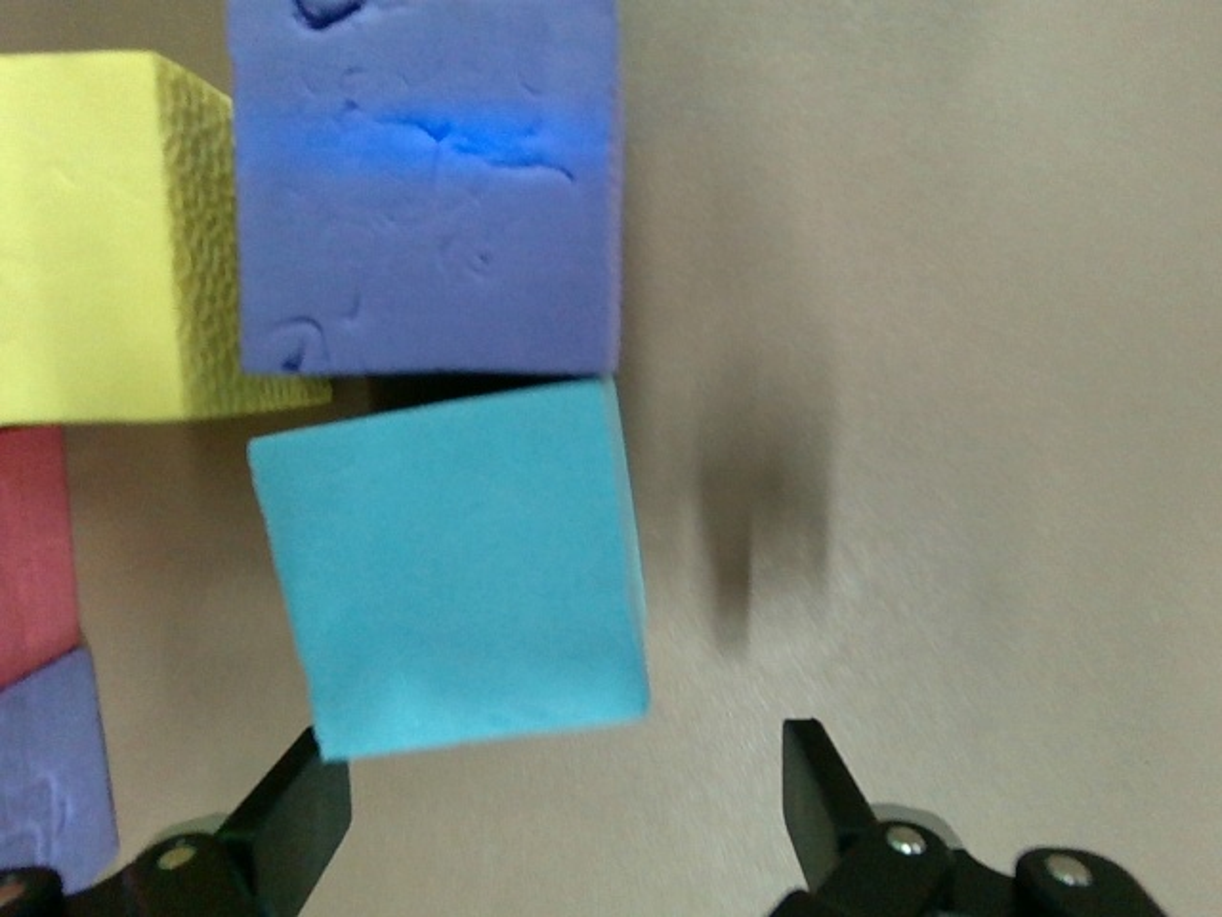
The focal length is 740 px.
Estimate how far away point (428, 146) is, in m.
0.116
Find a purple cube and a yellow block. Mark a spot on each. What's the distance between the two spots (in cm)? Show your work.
Purple cube: pixel (430, 144), depth: about 11.6 cm
Yellow block: pixel (117, 142), depth: about 11.8 cm
Offset in the image plane: about 5.1 cm
Depth offset = 11.8 - 11.6 = 0.2 cm
Straight-line distance = sqrt(offset in the image plane^2 + depth offset^2) = sqrt(5.1^2 + 0.2^2) = 5.1 cm
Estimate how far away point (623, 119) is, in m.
0.171
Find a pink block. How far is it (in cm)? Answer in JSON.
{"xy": [41, 629], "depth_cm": 18.1}
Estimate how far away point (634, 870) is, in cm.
19.6
